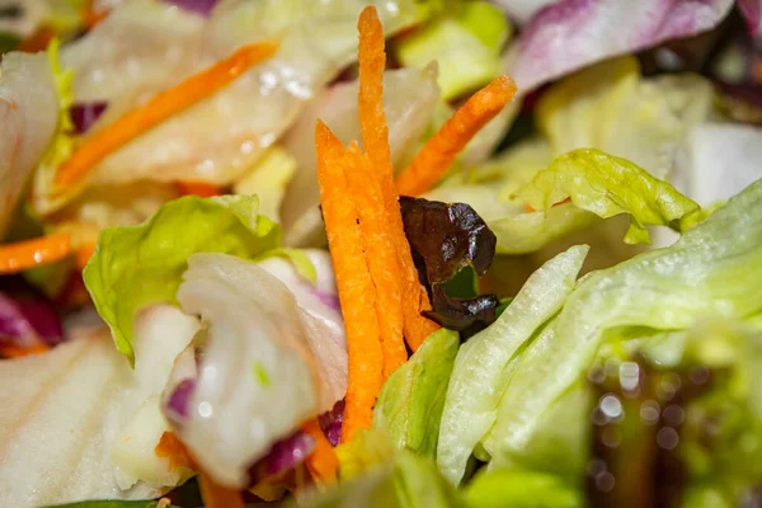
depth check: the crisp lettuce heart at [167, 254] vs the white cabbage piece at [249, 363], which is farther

Checking the crisp lettuce heart at [167, 254] against the white cabbage piece at [249, 363], the farther from the camera turns out to be the crisp lettuce heart.

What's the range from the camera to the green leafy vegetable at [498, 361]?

The estimated depth of the green leafy vegetable at [498, 361] from the camera is 134mm.

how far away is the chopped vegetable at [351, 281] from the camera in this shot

Measured from the camera, the chopped vegetable at [351, 281] is 135mm away.

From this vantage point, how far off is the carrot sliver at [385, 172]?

The carrot sliver at [385, 172] has a depth from the camera of 139mm.

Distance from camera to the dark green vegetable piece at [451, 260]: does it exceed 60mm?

Yes.

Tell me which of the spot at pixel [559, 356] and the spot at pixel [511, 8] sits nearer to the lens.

The spot at pixel [559, 356] and the spot at pixel [511, 8] differ in depth, and the closer of them is the spot at pixel [559, 356].

